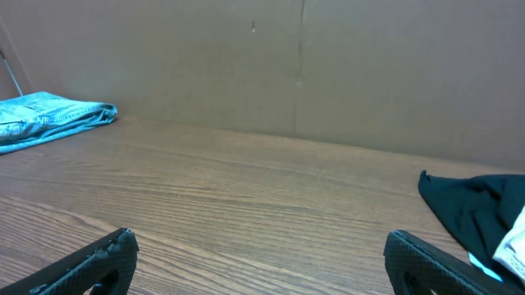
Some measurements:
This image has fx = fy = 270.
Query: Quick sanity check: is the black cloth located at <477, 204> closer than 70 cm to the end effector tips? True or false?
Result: true
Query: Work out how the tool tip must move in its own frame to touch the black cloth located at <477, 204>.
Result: right: 32.2 cm, down: 17.1 cm and forward: 25.3 cm
